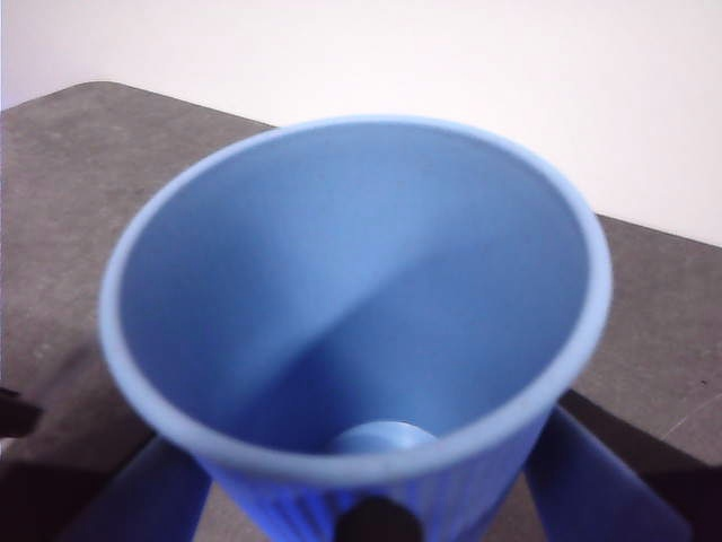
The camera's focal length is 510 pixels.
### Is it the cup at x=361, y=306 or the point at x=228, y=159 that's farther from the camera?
The cup at x=361, y=306, it's more distant.

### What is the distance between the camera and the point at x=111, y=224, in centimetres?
61cm or so.

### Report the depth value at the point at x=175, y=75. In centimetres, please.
Maybe 86cm.

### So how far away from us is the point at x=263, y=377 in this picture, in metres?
0.13m from the camera.

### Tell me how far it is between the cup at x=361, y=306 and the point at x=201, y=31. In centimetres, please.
About 80cm apart.

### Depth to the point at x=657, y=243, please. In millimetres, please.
Roughly 699mm from the viewpoint.

